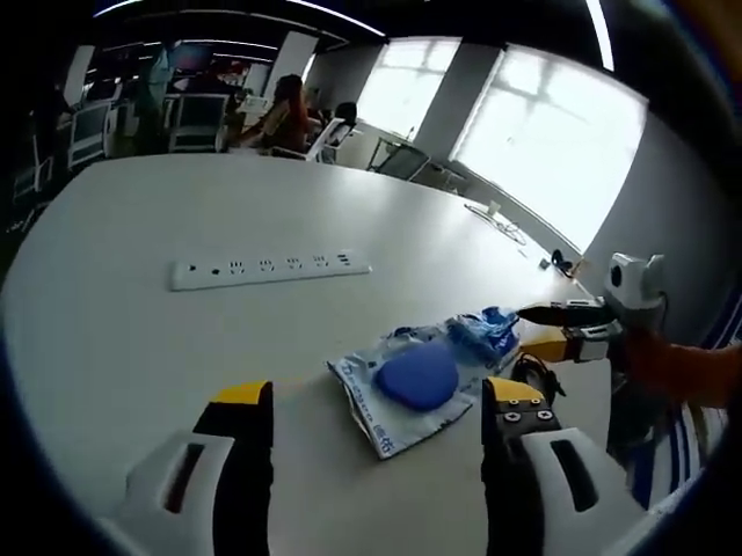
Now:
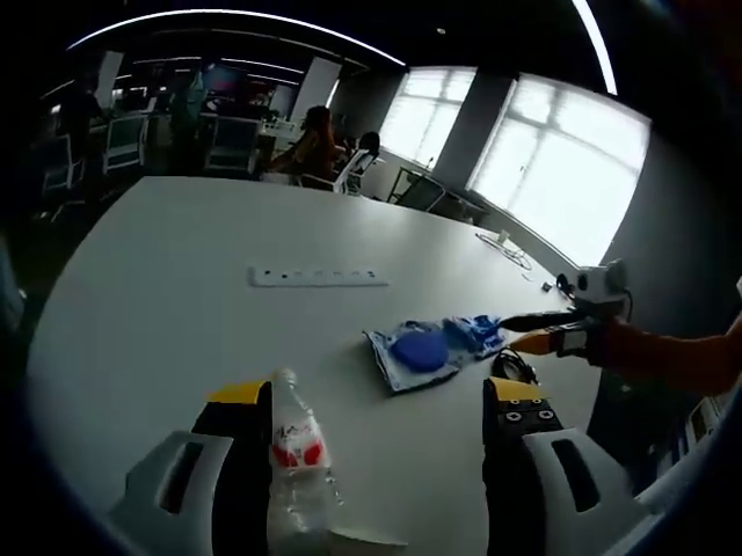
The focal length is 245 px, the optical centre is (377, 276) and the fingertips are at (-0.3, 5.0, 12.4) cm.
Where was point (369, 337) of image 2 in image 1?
[337, 372]
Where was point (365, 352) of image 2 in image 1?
[337, 392]
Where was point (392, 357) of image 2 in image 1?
[377, 394]
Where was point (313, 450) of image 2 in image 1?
out of view
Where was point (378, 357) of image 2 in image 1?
[354, 404]
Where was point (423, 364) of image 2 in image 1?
[425, 400]
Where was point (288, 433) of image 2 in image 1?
out of view
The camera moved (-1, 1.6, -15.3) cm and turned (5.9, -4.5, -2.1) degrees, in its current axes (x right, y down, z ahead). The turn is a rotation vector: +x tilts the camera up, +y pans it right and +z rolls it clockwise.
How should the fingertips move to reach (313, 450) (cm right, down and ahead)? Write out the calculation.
Match in image 1: out of view, so can't triangulate
Estimated depth ≈ 16.7 cm
Right of the camera ≈ -5.6 cm
Down from the camera ≈ 15.1 cm
From the fingertips = (right, down, depth) - fingertips = (-5.6, 15.1, 16.7) - (-0.3, 5.0, 12.4) = (-5.3, 10.1, 4.3) cm
Would closing now pinch that exact spot? no
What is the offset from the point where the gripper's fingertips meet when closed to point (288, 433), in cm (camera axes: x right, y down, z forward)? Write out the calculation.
Match in image 1: out of view, so can't triangulate
Estimated depth ≈ 17.1 cm
Right of the camera ≈ -7.9 cm
Down from the camera ≈ 13.9 cm
From the fingertips = (right, down, depth) - fingertips = (-7.9, 13.9, 17.1) - (-0.3, 5.0, 12.4) = (-7.6, 8.9, 4.7) cm
Would closing now pinch that exact spot? no
